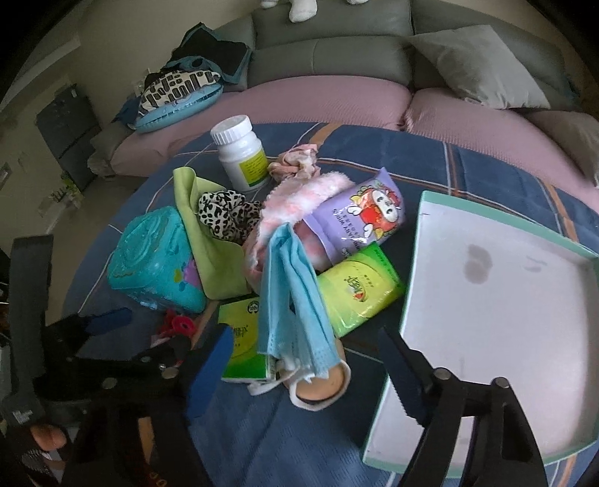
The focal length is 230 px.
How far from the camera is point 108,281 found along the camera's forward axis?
147 millimetres

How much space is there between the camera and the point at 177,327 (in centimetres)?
17.4

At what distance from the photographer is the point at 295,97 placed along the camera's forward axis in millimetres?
530

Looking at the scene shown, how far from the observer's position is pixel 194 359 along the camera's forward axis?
0.08 meters

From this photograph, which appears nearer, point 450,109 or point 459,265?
point 459,265

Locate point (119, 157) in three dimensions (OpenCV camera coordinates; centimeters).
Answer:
(-101.1, -59.0, 86.1)

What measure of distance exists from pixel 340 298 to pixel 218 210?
0.416ft

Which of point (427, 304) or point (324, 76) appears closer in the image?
point (427, 304)

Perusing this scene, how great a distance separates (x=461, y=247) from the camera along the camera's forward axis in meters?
0.18

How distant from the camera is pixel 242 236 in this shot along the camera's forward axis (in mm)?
203

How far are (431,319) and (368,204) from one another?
0.358 feet

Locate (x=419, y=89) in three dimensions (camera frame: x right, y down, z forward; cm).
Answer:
(45.2, -67.7, 61.4)

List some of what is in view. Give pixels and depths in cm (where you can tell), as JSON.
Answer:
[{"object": "white bottle", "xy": [243, 154], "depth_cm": 24.7}, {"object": "leopard-print scrunchie", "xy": [225, 214], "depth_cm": 19.2}, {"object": "round beige puff", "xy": [322, 382]}, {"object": "pink-and-white fluffy cloth", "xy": [300, 199], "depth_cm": 15.8}, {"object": "purple wipes pack", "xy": [363, 217], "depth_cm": 18.7}, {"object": "blue face mask", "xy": [292, 296], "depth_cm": 12.5}]

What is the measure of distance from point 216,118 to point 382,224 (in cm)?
67.3

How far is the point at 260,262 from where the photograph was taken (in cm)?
14.0

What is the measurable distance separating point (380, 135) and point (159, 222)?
0.34m

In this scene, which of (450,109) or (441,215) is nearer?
(441,215)

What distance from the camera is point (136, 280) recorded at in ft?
0.46
